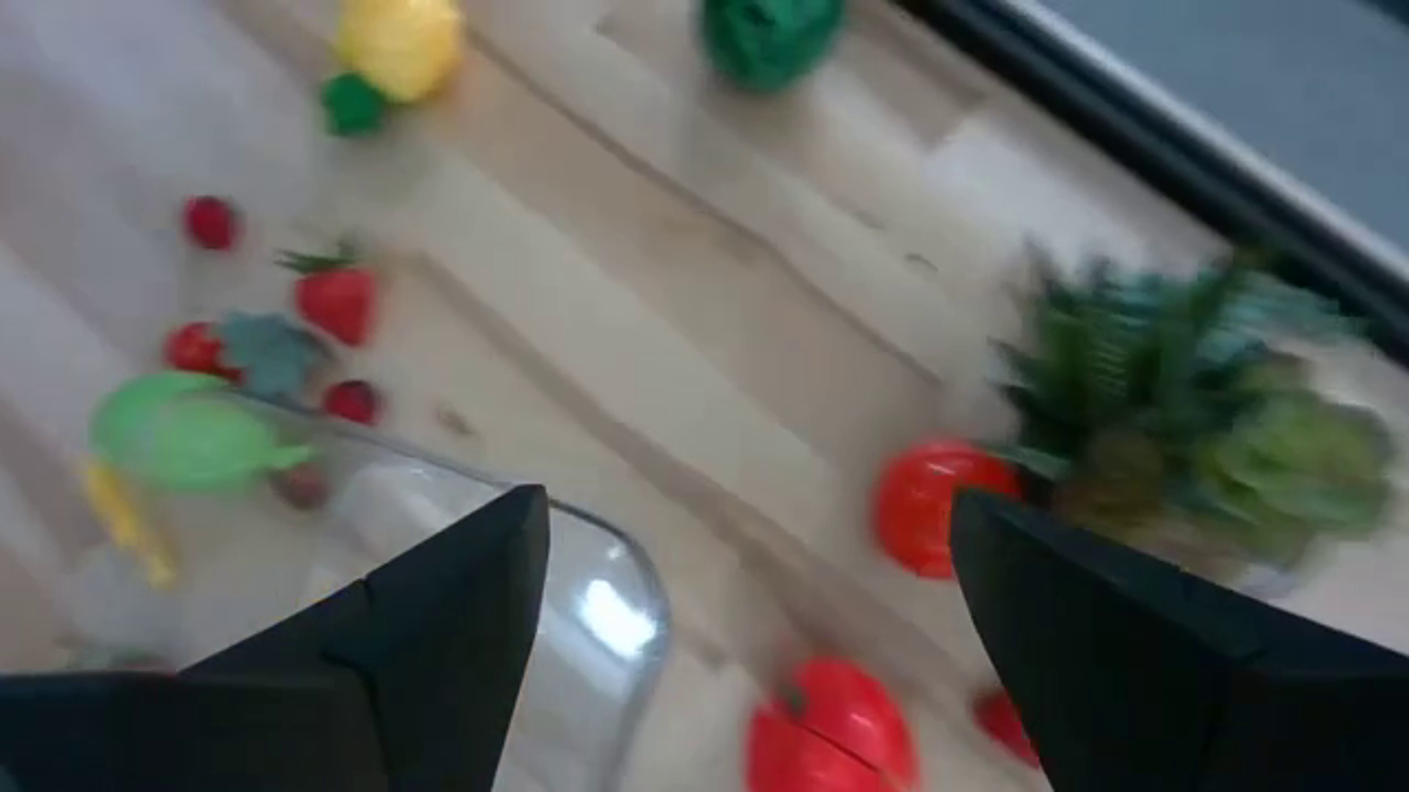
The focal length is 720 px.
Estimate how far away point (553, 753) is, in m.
0.291
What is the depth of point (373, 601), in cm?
6.8
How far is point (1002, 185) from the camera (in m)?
0.318
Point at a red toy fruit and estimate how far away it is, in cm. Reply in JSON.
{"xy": [941, 465], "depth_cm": 26.4}
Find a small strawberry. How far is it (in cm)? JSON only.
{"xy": [335, 289], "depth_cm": 29.8}
